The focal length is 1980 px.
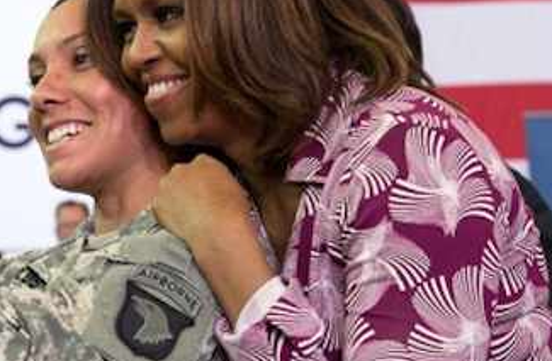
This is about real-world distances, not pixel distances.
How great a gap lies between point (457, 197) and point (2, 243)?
7.83m

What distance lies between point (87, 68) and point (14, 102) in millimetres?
7637

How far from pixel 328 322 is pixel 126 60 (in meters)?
0.29

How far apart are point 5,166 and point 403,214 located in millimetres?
7904

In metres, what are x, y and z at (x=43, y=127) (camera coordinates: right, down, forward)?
(-0.21, -0.05, 1.82)

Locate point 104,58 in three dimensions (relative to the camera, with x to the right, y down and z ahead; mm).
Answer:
(-157, -112, 1800)

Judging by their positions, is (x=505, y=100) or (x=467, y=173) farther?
(x=505, y=100)

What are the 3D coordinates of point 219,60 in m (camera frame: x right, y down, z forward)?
(-0.05, -0.10, 1.65)

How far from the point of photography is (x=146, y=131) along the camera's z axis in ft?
5.98

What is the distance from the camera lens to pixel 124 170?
1827mm

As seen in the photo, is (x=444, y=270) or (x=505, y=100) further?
(x=505, y=100)

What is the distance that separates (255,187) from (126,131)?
13 centimetres

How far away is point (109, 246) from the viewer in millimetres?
1743

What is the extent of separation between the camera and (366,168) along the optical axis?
161 cm

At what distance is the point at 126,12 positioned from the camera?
1757 mm

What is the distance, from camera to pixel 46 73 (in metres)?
1.83

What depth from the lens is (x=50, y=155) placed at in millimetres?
1809

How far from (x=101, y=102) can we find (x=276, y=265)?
22 cm

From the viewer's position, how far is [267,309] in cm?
161

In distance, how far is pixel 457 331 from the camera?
5.14 feet

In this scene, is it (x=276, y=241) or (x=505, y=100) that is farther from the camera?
(x=505, y=100)
